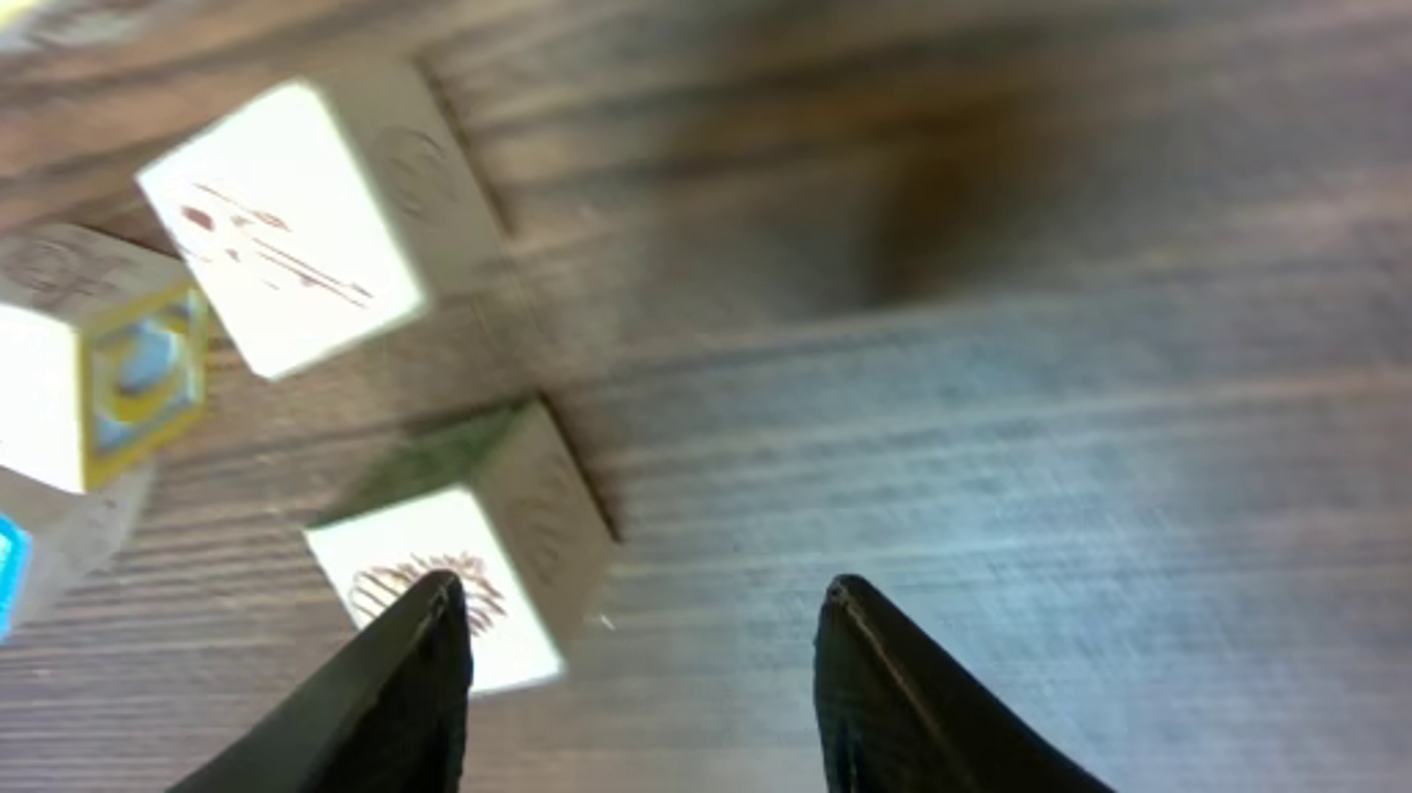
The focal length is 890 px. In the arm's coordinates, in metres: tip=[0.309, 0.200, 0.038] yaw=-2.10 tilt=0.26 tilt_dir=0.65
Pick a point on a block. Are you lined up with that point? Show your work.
Block: at (58, 324)
Where the gripper would land: (709, 432)
Gap right in the picture ≈ -0.088 m
Gap up in the picture ≈ 0.020 m
Picture right, in the arm's axes = (cos(yaw), sin(yaw)) = (cos(-2.10), sin(-2.10)) = (-0.505, -0.863)
Picture up, in the arm's axes = (-sin(yaw), cos(yaw)) = (0.863, -0.505)
Move = gap right · picture right + gap up · picture up = -0.088 · (-0.505, -0.863) + 0.020 · (0.863, -0.505) = (0.062, 0.066) m
Goal = tip + move = (0.309, 0.200) + (0.062, 0.066) = (0.371, 0.266) m
Length of the move = √(0.062² + 0.066²) = 0.091 m
Lined up (within 0.02 m)? 0.091 ≥ 0.02, so no
